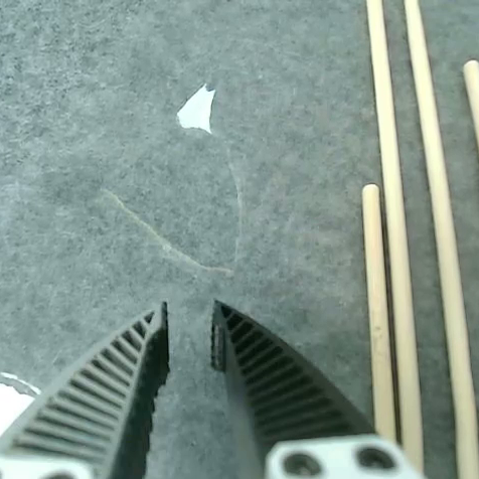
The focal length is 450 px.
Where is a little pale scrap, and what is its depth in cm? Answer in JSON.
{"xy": [198, 110], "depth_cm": 17.8}
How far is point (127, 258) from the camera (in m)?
0.16
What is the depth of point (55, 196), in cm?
17.0
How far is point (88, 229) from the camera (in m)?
0.17
